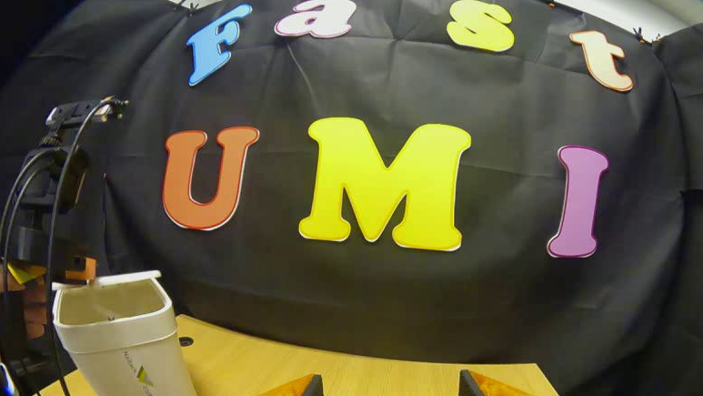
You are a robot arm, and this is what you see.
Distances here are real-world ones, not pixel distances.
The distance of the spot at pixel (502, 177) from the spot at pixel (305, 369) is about sixty-six centimetres.
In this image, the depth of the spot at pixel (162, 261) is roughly seventy-one centimetres.
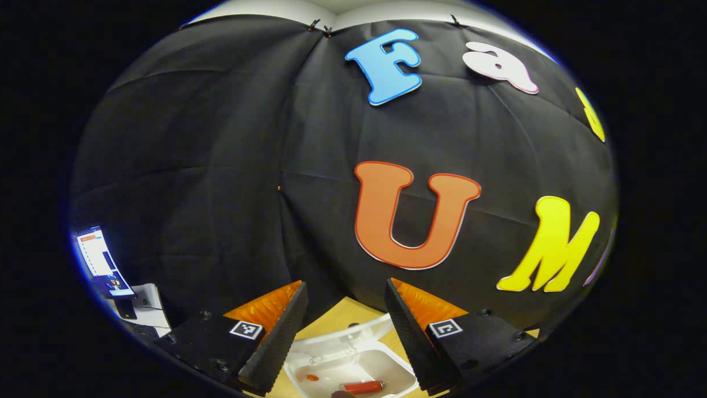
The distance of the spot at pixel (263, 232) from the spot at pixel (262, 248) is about seven centimetres.
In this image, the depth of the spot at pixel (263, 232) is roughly fifty-eight centimetres.
